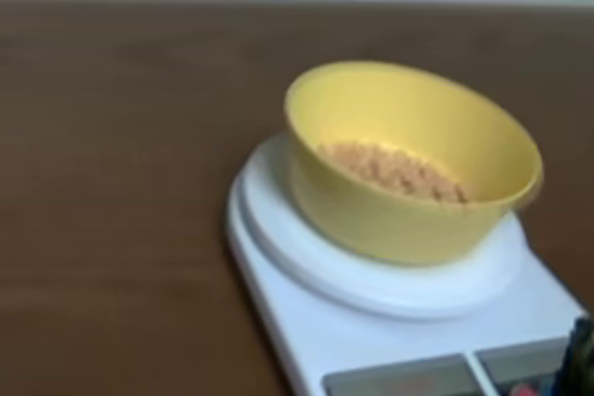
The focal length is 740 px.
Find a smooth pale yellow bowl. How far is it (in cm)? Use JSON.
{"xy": [359, 102], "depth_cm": 39.1}
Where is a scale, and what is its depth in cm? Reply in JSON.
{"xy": [420, 347], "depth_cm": 30.5}
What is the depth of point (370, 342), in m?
0.302
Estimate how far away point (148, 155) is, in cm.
43.5
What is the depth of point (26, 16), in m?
0.566
